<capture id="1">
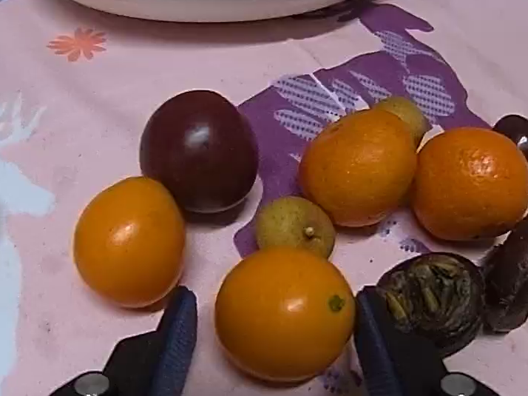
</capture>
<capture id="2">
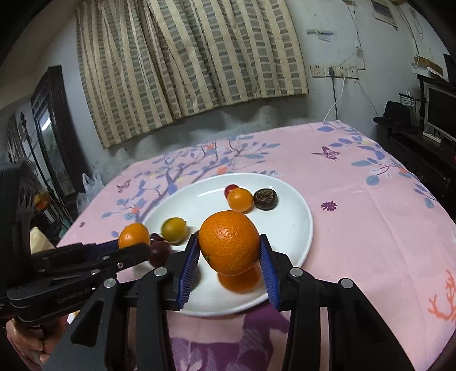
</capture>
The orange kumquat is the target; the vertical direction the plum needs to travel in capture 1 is down.
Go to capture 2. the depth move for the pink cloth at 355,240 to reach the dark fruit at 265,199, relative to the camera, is farther
